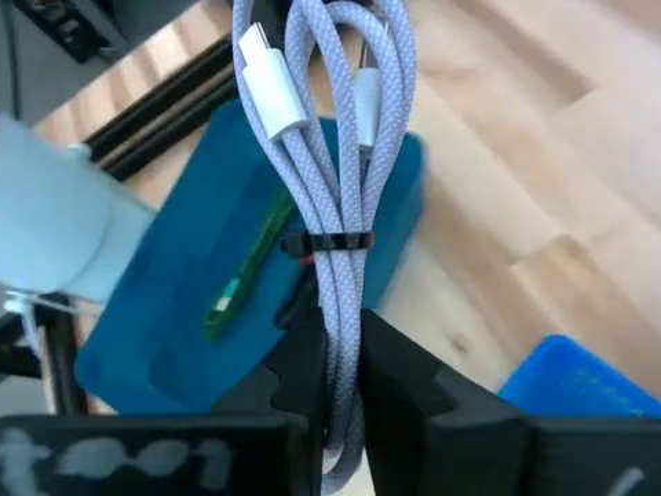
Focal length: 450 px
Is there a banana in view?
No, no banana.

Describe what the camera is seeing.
A dark gripper is holding a bundled light-purple braided cable with white connectors above a teal tray that has a green-handled item in it, with a bright blue container off to the right.

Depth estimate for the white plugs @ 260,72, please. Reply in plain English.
Depth: 9.0 centimeters.

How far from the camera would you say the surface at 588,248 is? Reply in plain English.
The depth is 30.3 centimeters.

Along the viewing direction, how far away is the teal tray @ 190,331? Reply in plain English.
37.8 centimeters or so.

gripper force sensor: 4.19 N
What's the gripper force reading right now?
The gripper force reads 4.19 N.

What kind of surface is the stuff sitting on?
Light wood tabletop

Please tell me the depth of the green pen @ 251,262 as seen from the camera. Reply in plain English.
It's roughly 36.6 centimeters from the lens.

